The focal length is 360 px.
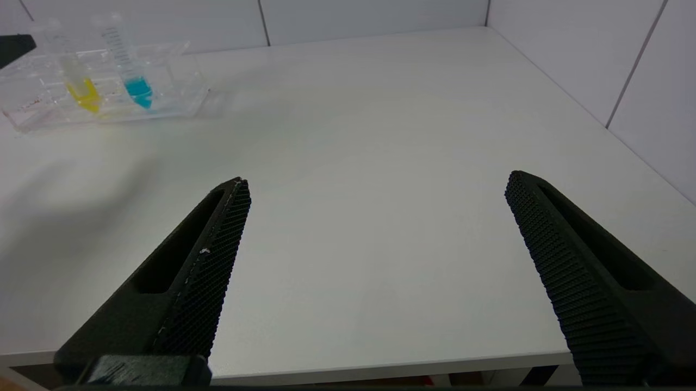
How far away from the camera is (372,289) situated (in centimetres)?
27.0

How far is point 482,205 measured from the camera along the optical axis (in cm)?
32.6

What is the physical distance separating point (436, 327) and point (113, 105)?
0.508 meters

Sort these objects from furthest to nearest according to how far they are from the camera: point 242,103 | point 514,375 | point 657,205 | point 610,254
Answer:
point 242,103, point 657,205, point 514,375, point 610,254

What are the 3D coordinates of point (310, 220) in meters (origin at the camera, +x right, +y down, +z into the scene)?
(-0.037, 0.018, 0.327)

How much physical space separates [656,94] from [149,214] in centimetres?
49.3

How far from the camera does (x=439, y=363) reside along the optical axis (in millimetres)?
230

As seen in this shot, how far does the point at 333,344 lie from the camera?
0.795 feet

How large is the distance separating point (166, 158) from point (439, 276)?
0.334 metres

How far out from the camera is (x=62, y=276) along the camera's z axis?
0.969 ft

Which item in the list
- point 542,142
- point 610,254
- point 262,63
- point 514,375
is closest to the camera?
point 610,254

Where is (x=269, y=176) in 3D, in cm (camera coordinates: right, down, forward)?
(-8.6, -2.6, 37.8)

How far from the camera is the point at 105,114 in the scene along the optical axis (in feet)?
1.588

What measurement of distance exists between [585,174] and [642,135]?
72 mm

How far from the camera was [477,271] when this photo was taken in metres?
0.275

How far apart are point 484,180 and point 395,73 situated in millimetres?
269

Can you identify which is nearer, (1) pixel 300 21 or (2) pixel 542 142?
(2) pixel 542 142

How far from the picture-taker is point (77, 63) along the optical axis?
1.467 ft

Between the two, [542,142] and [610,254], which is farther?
[542,142]

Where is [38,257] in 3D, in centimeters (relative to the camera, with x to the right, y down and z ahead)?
(-27.6, 5.1, 31.1)

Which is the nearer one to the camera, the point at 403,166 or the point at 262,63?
the point at 403,166

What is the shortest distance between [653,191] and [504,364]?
0.737 ft

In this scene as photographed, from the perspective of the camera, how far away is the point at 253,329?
0.833ft
